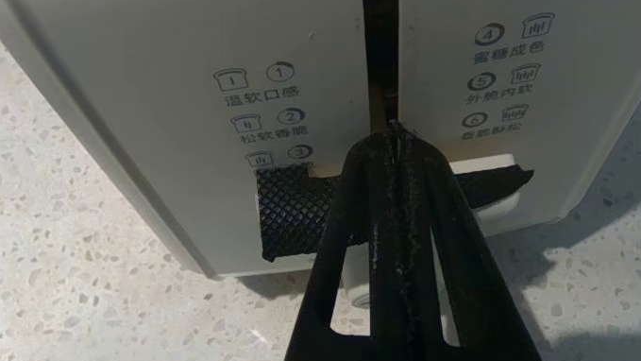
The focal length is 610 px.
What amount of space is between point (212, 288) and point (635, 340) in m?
0.15

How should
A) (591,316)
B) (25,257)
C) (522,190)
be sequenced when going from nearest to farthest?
(522,190)
(591,316)
(25,257)

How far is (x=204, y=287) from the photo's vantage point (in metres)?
0.23

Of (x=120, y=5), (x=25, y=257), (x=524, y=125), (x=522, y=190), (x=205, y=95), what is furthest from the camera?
(x=25, y=257)

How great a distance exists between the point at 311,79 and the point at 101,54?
36mm

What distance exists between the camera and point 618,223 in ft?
0.74

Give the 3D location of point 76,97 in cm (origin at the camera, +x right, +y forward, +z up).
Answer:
(-4.3, 10.8, 1.5)

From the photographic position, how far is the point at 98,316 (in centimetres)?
22.9

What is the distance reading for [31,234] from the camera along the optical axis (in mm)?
244

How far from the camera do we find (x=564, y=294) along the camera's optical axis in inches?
8.57

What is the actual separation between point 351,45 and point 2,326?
19.5cm

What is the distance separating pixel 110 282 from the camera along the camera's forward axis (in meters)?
0.23

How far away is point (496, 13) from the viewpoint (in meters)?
0.10

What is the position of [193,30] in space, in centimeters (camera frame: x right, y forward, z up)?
(-2.0, 9.7, 2.4)

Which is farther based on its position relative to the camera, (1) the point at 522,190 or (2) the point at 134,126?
(1) the point at 522,190

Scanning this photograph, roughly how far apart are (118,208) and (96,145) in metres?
0.13

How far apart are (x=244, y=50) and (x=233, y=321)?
145 millimetres

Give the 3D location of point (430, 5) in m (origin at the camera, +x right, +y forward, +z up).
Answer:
(0.018, 0.098, 0.028)

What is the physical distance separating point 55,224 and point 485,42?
0.20 meters

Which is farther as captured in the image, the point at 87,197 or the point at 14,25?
the point at 87,197

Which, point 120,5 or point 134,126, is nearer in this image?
point 120,5

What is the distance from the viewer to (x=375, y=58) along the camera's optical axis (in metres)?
0.11

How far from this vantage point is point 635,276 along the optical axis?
0.22 m
